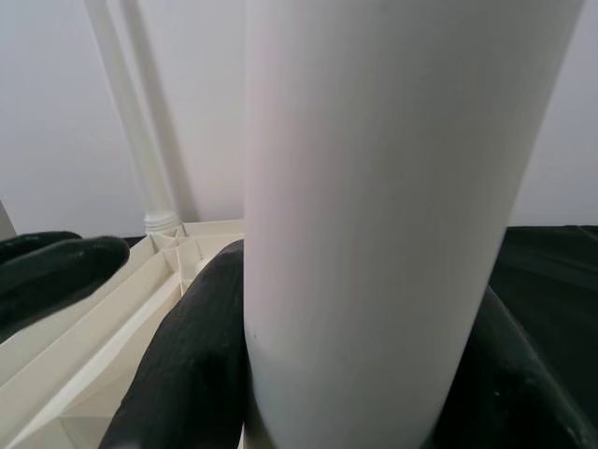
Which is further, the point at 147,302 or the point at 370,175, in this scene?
the point at 147,302

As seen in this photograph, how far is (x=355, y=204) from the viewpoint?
0.06 metres

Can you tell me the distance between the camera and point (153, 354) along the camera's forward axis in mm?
56

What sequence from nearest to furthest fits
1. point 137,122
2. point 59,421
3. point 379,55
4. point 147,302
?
point 379,55, point 59,421, point 147,302, point 137,122

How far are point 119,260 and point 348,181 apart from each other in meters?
0.17

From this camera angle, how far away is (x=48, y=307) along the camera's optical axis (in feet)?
0.54

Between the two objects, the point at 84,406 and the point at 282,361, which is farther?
the point at 84,406

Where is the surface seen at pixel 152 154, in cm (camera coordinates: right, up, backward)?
(-20.7, 9.3, -52.9)

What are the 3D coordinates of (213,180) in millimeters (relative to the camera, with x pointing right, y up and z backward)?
(-121, 58, -534)

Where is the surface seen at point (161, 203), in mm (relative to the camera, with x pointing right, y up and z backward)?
(-199, 25, -541)

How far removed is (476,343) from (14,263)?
180 mm

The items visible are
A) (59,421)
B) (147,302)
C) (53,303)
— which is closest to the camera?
(53,303)

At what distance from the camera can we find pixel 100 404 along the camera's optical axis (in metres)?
0.27

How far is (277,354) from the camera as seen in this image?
2.20 inches

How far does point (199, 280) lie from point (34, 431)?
0.27 m

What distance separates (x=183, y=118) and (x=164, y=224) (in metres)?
0.15

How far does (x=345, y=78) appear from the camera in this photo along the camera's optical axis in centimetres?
5.1

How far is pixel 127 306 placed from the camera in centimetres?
40.4

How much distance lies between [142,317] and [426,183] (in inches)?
15.34

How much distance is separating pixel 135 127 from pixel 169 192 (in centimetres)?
10.0

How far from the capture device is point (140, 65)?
1.665 ft

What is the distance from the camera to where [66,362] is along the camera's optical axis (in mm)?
320

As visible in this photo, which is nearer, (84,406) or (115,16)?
(84,406)
